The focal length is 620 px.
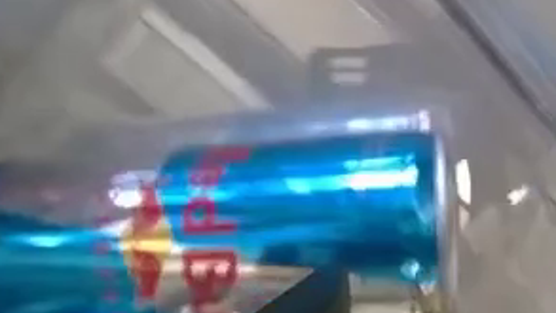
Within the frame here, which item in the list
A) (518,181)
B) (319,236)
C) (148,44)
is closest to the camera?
(319,236)

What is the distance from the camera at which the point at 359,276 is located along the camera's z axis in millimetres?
134

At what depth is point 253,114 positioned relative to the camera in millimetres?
195

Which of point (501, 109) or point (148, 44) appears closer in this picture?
point (501, 109)

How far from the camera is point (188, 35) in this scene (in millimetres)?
195

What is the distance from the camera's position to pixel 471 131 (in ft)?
0.581

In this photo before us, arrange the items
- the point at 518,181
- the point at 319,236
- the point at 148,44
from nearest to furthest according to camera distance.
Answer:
the point at 319,236 < the point at 518,181 < the point at 148,44

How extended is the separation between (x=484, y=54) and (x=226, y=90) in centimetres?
7.8

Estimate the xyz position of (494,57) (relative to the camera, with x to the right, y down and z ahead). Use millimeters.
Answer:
(62, -29, 170)

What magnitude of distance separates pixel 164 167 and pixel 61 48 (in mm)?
77

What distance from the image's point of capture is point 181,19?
0.194 metres

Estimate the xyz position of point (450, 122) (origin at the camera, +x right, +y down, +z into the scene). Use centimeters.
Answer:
(5.1, -1.0, 17.8)

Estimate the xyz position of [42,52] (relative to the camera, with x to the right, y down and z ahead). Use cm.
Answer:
(-7.0, -3.2, 21.0)

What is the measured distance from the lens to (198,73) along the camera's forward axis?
19.7 centimetres

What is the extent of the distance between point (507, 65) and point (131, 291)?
0.115 m

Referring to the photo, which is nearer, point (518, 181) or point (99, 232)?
point (99, 232)

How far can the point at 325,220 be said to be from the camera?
13.3cm

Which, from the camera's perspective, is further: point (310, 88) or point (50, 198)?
point (310, 88)

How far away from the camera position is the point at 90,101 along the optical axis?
0.687 ft

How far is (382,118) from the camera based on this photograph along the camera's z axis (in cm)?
18.4

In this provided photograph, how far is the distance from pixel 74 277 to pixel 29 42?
0.090 meters

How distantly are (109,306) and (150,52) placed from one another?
8.2cm

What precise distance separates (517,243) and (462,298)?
2.6cm
